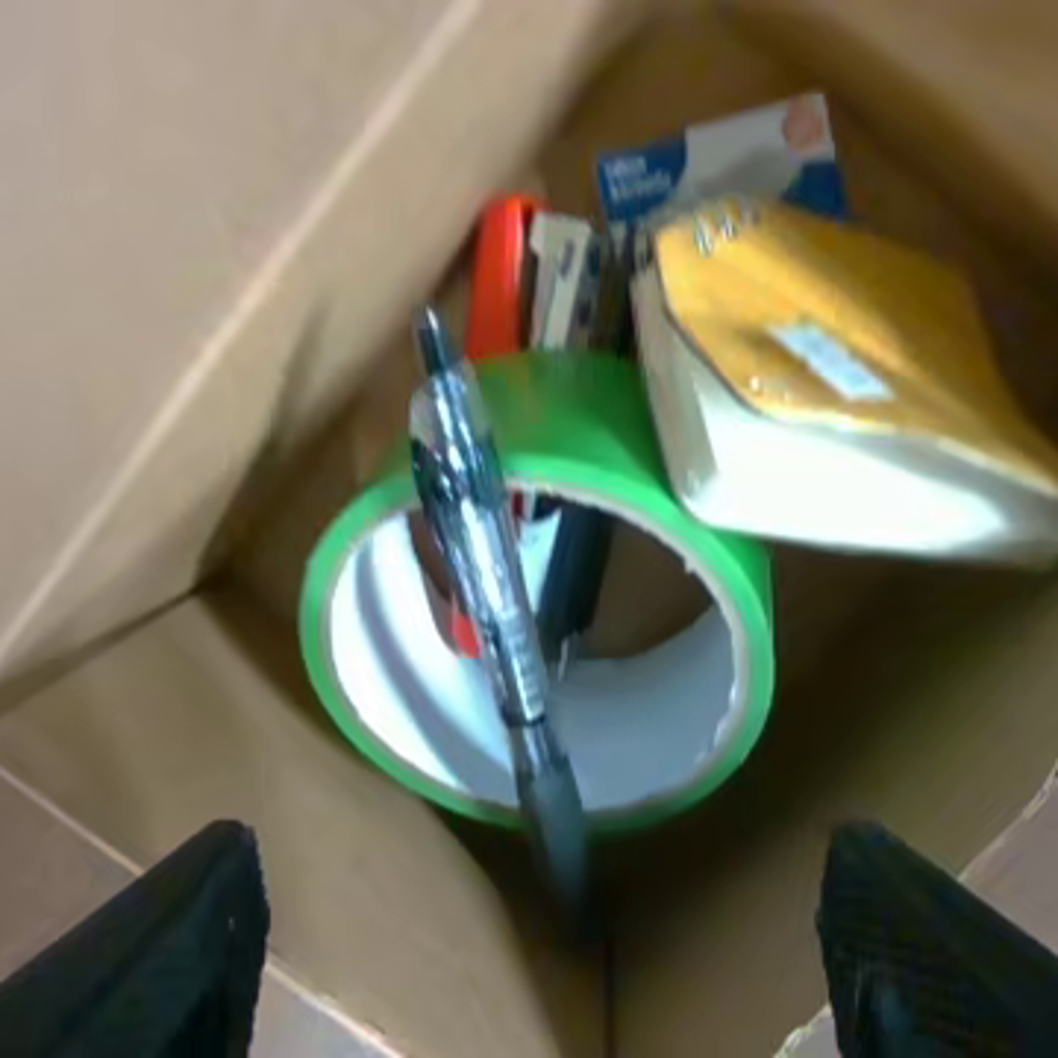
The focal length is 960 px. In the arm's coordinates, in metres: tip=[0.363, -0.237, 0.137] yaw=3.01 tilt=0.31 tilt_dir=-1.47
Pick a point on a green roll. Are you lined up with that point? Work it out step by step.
Green roll: at (659, 715)
Going straight down, the gripper lands at: (593, 593)
Offset right in the image: about 0.015 m
Offset up in the image: about -0.022 m
Image right, in the arm's axes = (cos(yaw), sin(yaw)) = (cos(3.01), sin(3.01)) = (-0.991, 0.131)
Image up, in the arm's axes = (-sin(yaw), cos(yaw)) = (-0.131, -0.991)
Move = offset right * image right + offset up * image up = 0.015 * (-0.991, 0.131) + (-0.022) * (-0.131, -0.991) = (-0.012, 0.024) m
Goal = tip + move = (0.363, -0.237) + (-0.012, 0.024) = (0.351, -0.213) m
Length of the move = sqrt((-0.012)^2 + 0.024^2) = 0.027 m
Lined up (within 0.02 m)? 0.027 >= 0.02, so no
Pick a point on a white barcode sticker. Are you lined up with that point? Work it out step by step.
White barcode sticker: at (803, 339)
Going straight down, the gripper lands at: (593, 593)
Offset right in the image: about 0.036 m
Offset up in the image: about 0.055 m
Image right, in the arm's axes = (cos(yaw), sin(yaw)) = (cos(3.01), sin(3.01)) = (-0.991, 0.131)
Image up, in the arm's axes = (-sin(yaw), cos(yaw)) = (-0.131, -0.991)
Move = offset right * image right + offset up * image up = 0.036 * (-0.991, 0.131) + 0.055 * (-0.131, -0.991) = (-0.043, -0.050) m
Goal = tip + move = (0.363, -0.237) + (-0.043, -0.050) = (0.320, -0.287) m
Length of the move = sqrt((-0.043)^2 + (-0.050)^2) = 0.066 m
Lined up (within 0.02 m)? 0.066 >= 0.02, so no
